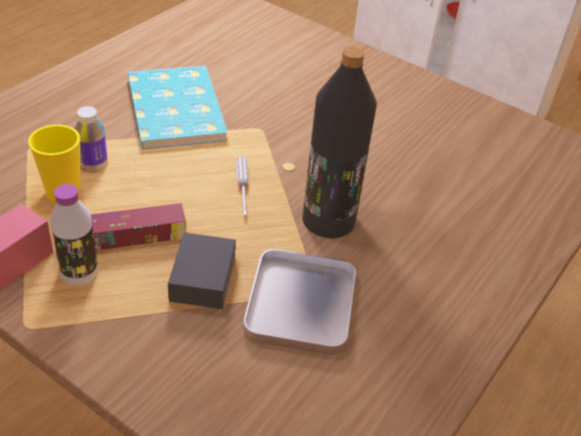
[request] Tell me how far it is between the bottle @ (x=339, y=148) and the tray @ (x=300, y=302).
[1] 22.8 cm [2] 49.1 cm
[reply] 1
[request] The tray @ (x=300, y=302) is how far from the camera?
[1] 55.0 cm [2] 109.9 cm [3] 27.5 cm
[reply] 2
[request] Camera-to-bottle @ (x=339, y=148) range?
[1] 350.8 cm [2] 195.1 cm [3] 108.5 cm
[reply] 3
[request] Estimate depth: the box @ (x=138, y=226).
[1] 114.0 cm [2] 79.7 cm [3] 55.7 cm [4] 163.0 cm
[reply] 1
